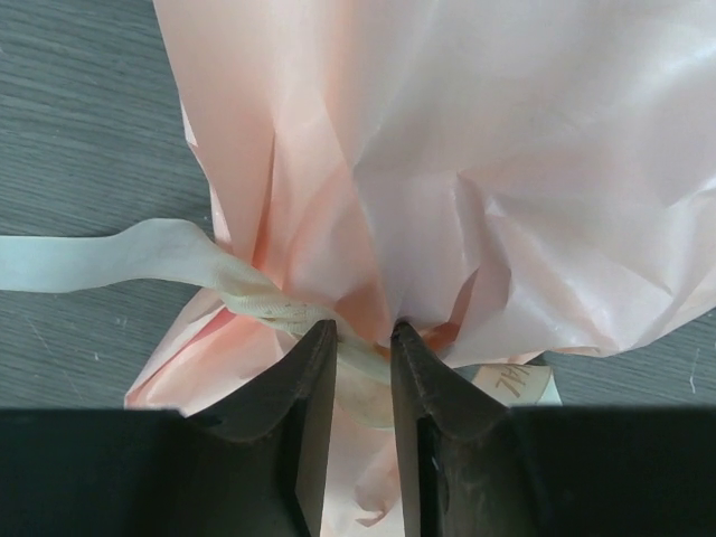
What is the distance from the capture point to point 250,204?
5.69 inches

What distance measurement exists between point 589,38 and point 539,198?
36 mm

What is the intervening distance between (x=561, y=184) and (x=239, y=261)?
92mm

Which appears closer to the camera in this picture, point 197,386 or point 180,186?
point 197,386

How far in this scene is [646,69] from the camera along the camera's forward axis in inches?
4.10

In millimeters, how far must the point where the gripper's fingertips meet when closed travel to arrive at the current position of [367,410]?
26

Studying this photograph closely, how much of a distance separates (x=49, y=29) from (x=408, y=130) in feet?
0.492

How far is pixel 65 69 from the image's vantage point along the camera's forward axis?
183mm

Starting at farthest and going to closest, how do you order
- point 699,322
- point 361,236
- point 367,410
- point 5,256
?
1. point 5,256
2. point 699,322
3. point 367,410
4. point 361,236

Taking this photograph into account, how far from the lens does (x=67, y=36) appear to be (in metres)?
0.180

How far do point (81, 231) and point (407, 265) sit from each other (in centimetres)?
14.7

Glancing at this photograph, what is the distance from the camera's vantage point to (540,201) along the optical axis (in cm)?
11.7

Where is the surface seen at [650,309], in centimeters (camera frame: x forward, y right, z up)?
(11.7, 7.3, -1.0)

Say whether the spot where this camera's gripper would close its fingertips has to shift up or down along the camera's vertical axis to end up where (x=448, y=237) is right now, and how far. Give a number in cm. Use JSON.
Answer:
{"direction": "up", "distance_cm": 2.8}

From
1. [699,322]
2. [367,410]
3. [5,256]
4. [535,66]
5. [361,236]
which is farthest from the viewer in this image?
[5,256]

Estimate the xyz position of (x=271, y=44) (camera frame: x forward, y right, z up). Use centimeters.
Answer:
(12.6, -2.2, 5.8)

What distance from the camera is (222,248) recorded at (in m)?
0.151

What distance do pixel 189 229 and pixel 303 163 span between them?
0.229 ft

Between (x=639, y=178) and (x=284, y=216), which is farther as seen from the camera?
(x=284, y=216)

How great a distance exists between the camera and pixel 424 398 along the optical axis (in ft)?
0.280

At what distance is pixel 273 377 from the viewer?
0.098 m

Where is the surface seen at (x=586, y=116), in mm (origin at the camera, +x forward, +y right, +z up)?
(110, 53, 35)

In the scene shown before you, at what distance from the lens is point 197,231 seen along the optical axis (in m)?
0.182

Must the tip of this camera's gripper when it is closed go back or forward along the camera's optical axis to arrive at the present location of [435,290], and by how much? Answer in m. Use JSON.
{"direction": "back", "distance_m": 0.018}

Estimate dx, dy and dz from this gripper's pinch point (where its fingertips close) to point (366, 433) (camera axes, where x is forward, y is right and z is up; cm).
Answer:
(1.4, 0.2, -3.6)

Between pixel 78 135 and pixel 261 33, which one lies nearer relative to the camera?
pixel 261 33

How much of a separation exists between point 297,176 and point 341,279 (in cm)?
3.2
